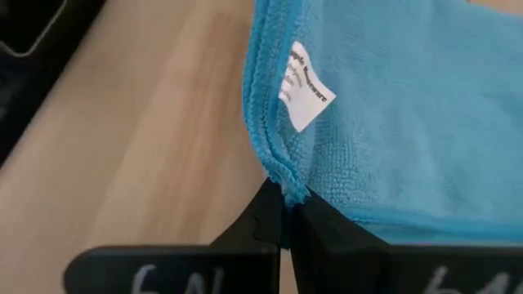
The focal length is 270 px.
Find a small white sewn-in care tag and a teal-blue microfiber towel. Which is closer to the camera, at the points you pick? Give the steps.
Small white sewn-in care tag: pixel (306, 92), depth ≈ 10.4 cm
Teal-blue microfiber towel: pixel (392, 106), depth ≈ 13.7 cm
Depths: 10.4 < 13.7
Closer: small white sewn-in care tag
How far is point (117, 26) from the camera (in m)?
0.15
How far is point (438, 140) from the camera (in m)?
0.14
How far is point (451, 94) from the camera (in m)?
0.15
